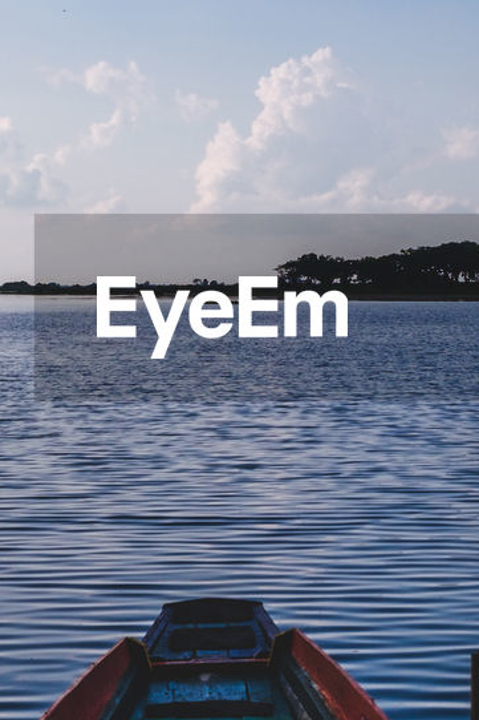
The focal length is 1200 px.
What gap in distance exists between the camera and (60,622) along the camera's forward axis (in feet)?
47.0

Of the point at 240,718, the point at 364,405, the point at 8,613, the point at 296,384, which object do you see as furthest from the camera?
the point at 296,384

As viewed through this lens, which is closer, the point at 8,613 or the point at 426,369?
the point at 8,613

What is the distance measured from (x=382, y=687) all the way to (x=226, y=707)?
1.96 meters

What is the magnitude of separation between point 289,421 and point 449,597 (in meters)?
22.5

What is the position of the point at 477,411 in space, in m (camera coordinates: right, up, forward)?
(7.86, -1.70, 40.27)

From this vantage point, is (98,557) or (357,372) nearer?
(98,557)

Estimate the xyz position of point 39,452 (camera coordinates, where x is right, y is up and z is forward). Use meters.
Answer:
(-5.12, -2.36, 30.66)

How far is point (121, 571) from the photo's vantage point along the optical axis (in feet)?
56.6

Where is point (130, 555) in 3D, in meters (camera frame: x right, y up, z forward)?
(-1.66, -2.98, 18.42)

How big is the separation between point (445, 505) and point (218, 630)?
10.8 meters

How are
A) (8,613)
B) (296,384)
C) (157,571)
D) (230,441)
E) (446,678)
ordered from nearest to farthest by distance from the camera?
(446,678), (8,613), (157,571), (230,441), (296,384)

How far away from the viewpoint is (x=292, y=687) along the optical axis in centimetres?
1038

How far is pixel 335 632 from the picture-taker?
13.9 meters

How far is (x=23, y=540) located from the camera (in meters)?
19.4

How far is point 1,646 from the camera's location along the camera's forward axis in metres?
13.2

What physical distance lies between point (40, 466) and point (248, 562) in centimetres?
1102

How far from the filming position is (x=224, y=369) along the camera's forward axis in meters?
66.2

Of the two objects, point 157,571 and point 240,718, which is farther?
point 157,571

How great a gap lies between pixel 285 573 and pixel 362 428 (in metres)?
18.7

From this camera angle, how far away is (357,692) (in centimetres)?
850

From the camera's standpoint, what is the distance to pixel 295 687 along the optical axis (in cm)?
1031

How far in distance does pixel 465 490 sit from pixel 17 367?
152 feet
